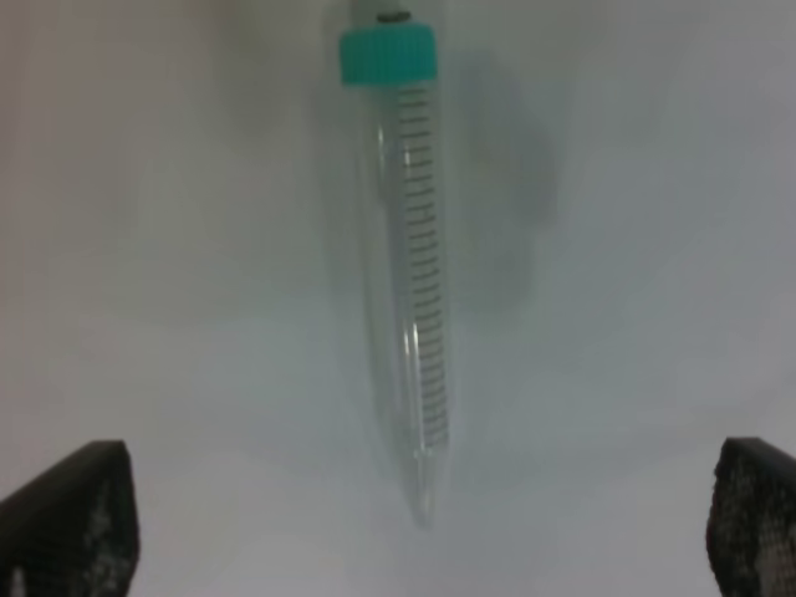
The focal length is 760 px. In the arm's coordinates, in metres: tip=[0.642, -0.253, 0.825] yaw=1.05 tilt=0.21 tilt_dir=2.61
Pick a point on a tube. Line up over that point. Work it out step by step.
Tube: at (404, 286)
Going straight down, the gripper lands at: (399, 357)
Gap right in the image ≈ 0.001 m
Gap up in the image ≈ 0.019 m
Image right, in the arm's axes = (cos(yaw), sin(yaw)) = (cos(1.05), sin(1.05)) = (0.498, 0.867)
Image up, in the arm's axes = (-sin(yaw), cos(yaw)) = (-0.867, 0.498)
Move = gap right · image right + gap up · image up = 0.001 · (0.498, 0.867) + 0.019 · (-0.867, 0.498) = (-0.016, 0.010) m
Target = tip + move = (0.642, -0.253) + (-0.016, 0.010) = (0.626, -0.243) m
Length of the move = √((-0.016)² + 0.010²) = 0.019 m
Lined up before moving (within 0.02 m)? 0.019 < 0.02, so yes
